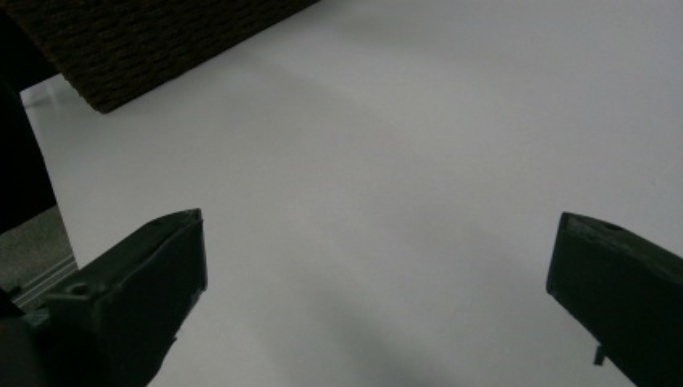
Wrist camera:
Subtracting the depth of the point at x=137, y=312 from that of the point at x=331, y=312 gives 11.1 centimetres.
Comparing how far the point at x=442, y=52 and the point at x=252, y=178 are from the camera, the nearer is the point at x=252, y=178.
The point at x=157, y=36 appears at a camera distance of 35.5 centimetres.
Looking through the camera, the point at x=205, y=363 is about 16.8 centimetres away.
The range from the camera to the point at x=538, y=52 is 27.3 centimetres.
From the point at x=137, y=312 to the point at x=331, y=312 it is 12.1 centimetres.
The vector from the point at x=538, y=52 to the point at x=442, y=52 has a length of 7.5 centimetres.
